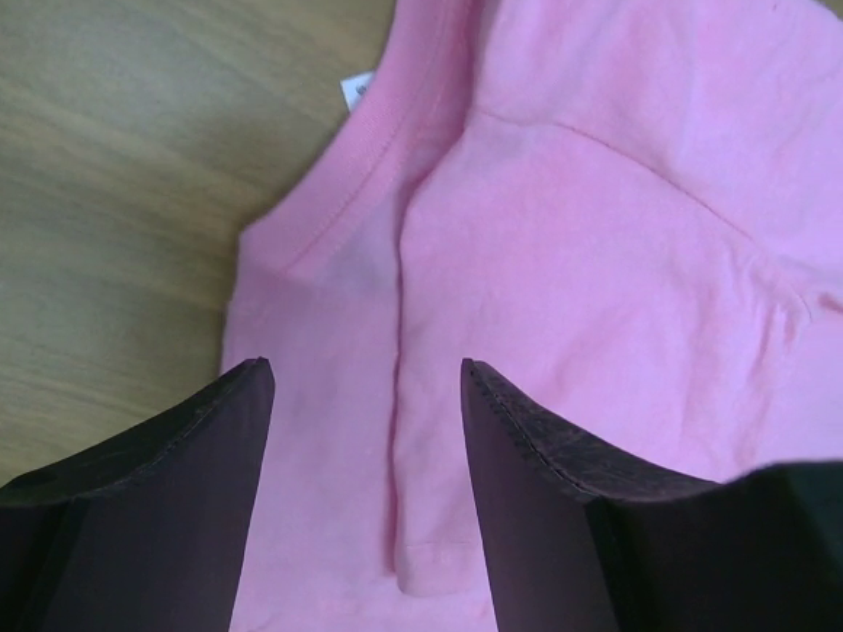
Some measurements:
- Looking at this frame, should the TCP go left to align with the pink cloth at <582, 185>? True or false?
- False
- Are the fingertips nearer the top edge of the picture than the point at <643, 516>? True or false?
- True
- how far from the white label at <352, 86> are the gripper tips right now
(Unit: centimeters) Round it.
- 9 cm
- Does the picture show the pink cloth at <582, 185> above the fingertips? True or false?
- True
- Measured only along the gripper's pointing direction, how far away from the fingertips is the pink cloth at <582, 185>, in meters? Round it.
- 0.08 m
